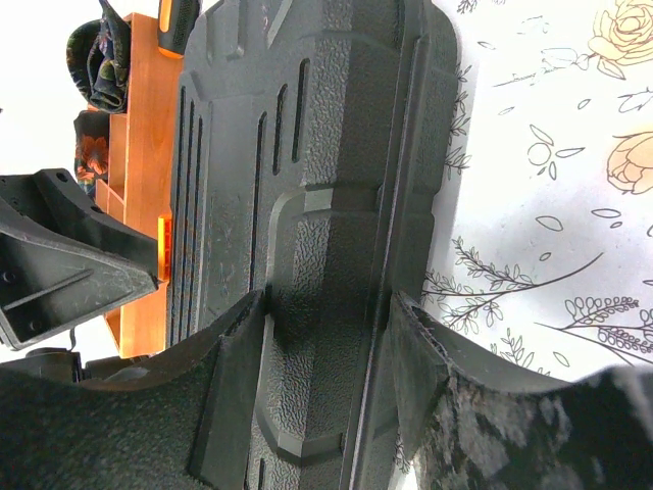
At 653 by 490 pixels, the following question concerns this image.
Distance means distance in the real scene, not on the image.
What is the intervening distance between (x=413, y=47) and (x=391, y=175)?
4.1cm

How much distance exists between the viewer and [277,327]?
0.14 m

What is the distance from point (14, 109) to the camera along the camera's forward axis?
1.929 ft

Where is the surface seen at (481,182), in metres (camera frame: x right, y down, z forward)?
(0.056, -0.025, 0.149)

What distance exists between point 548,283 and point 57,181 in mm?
292

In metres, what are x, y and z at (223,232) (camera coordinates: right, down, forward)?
(-0.048, -0.008, 0.180)

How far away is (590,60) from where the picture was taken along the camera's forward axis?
119mm

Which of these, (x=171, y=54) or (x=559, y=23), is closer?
(x=559, y=23)

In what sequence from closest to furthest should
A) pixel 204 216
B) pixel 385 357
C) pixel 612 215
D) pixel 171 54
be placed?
pixel 612 215 < pixel 385 357 < pixel 204 216 < pixel 171 54

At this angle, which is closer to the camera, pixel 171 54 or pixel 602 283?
pixel 602 283

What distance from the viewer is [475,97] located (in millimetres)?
148

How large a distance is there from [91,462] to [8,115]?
0.74 meters

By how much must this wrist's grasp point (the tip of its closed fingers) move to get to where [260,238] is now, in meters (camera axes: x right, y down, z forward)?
(-0.025, -0.023, 0.000)

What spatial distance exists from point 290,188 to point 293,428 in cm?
8.2

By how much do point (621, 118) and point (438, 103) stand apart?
5.5 centimetres

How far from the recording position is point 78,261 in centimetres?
21.4

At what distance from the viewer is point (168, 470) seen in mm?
62

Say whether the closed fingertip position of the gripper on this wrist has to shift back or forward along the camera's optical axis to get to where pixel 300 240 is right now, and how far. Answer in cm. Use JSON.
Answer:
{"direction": "back", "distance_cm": 2.2}

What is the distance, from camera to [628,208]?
0.11 metres

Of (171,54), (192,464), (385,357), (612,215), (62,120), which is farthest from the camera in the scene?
(62,120)

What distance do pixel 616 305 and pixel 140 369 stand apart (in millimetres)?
128

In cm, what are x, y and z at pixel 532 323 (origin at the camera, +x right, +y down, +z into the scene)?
(6.9, 2.5, 13.6)

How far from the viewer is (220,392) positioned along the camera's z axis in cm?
8.1

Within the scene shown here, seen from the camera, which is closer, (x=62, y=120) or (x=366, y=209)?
(x=366, y=209)

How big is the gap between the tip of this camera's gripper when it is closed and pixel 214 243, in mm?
70

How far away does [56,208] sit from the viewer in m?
0.26

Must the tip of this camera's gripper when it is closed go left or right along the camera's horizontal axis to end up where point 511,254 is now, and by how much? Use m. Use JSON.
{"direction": "right", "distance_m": 0.065}
